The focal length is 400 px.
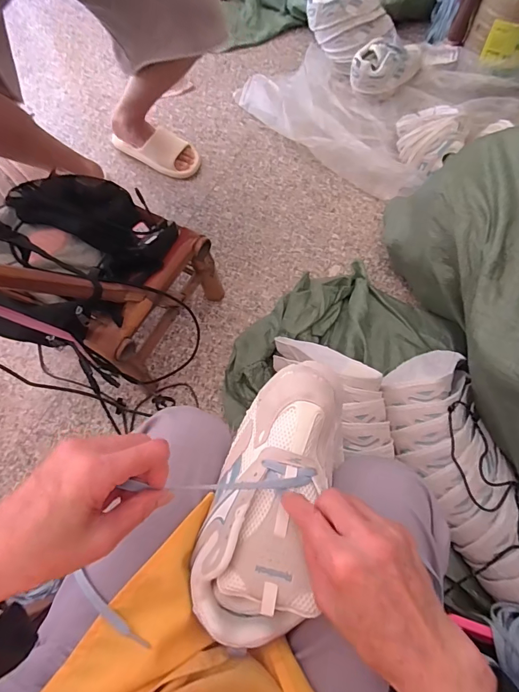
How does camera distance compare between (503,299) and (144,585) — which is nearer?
(144,585)

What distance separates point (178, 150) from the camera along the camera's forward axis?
3.752ft

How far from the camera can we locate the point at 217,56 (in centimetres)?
138.7

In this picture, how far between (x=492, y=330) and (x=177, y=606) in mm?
621

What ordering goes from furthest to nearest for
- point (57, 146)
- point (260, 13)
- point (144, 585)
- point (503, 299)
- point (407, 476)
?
point (260, 13)
point (57, 146)
point (503, 299)
point (407, 476)
point (144, 585)

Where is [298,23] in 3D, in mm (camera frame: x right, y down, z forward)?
(140, -1154, 1428)

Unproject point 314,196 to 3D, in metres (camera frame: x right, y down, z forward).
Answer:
(0.155, -0.417, 1.119)

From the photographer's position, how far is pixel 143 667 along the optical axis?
12.89 inches

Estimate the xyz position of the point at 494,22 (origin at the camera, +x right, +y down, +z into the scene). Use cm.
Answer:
(63.7, -87.9, 108.4)

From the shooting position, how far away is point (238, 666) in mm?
347

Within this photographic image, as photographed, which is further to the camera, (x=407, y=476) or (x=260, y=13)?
(x=260, y=13)

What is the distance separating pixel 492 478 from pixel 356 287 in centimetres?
47.3

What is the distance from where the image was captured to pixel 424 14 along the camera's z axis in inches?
53.16

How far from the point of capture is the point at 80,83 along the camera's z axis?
4.487 ft

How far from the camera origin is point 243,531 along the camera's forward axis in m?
0.345

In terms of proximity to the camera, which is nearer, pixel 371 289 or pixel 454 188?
pixel 454 188

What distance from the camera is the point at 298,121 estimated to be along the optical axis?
3.733 ft

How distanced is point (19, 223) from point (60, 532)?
68.0 cm

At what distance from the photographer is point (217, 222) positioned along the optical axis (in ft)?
3.601

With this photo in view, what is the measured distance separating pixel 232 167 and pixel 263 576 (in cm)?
112.0

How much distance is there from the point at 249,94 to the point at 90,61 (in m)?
0.643

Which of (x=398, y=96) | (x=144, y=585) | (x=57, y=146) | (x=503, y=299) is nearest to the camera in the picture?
(x=144, y=585)

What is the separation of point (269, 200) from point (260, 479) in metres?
0.930
